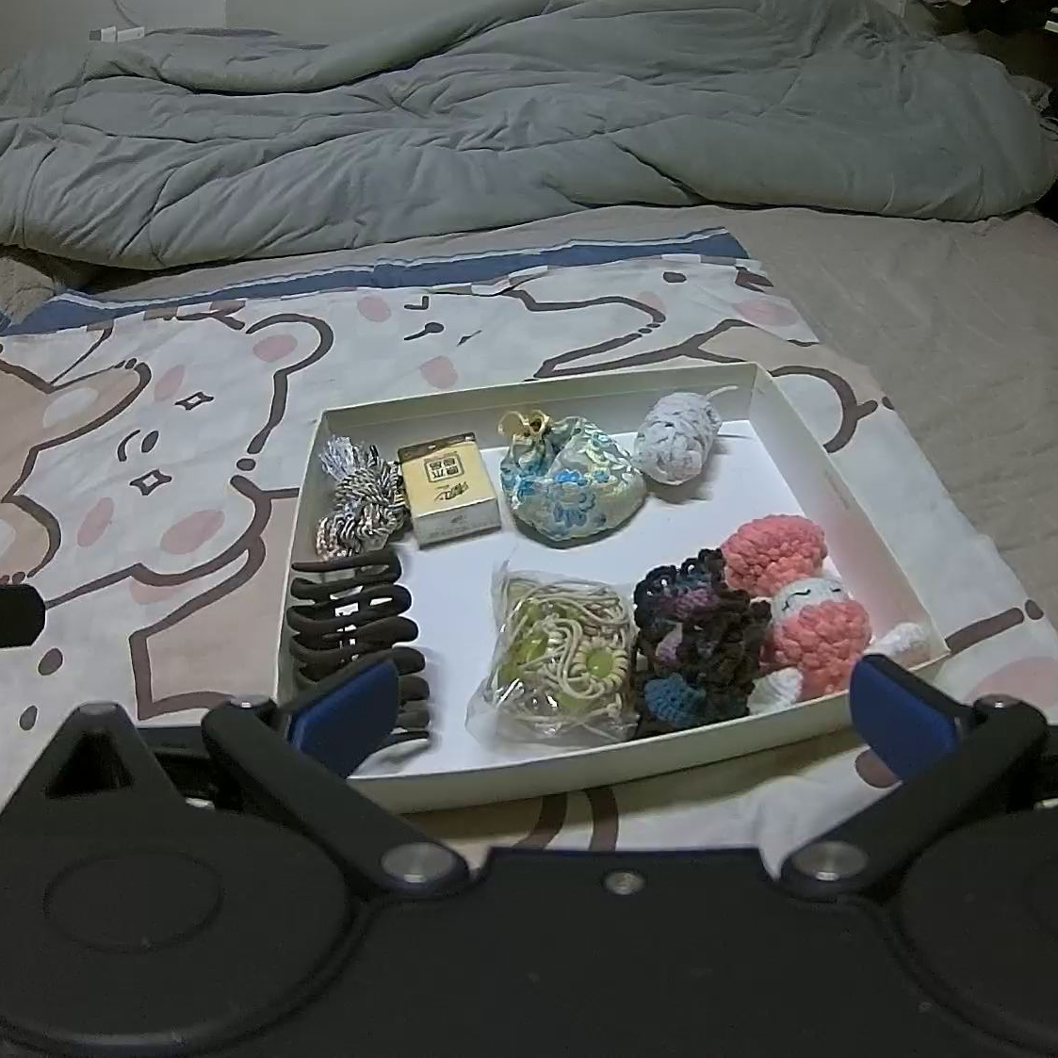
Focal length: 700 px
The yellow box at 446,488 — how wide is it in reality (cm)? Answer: 5.3
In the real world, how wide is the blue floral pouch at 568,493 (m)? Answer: 0.090
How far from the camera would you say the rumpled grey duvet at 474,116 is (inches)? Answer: 33.4
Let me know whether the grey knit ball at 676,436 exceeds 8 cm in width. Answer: no
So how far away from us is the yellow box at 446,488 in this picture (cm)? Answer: 42.0
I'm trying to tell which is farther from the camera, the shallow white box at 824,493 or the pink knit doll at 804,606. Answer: shallow white box
